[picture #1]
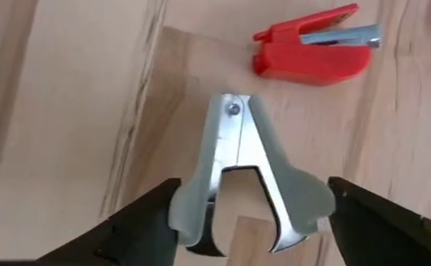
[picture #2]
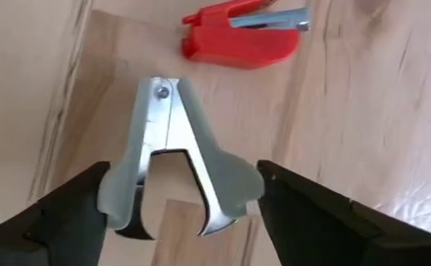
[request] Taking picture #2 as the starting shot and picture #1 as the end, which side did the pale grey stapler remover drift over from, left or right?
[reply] left
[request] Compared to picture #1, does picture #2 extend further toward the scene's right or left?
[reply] right
